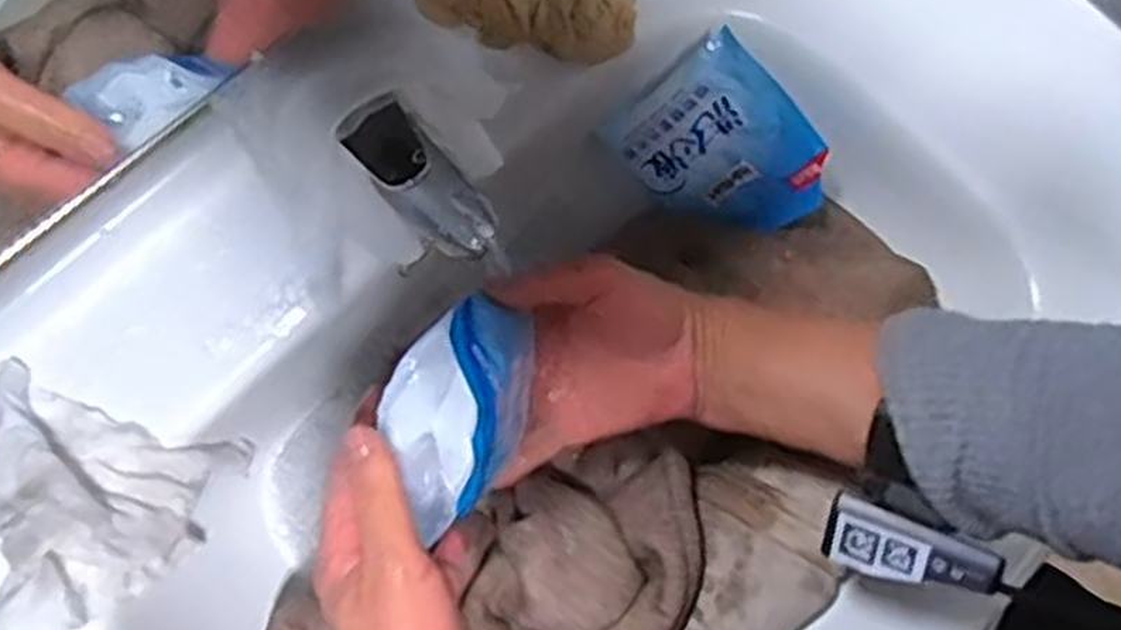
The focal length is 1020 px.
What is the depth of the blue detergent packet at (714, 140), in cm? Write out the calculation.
Opposite edges: (676, 61), (811, 215)
True size: about 12.6 cm
Size in pixels = sqrt((811 - 676)^2 + (215 - 61)^2) = 205 px
Depth = focal length * true size / size in pixels = 1020 * 12.6 / 205 = 62.7 cm
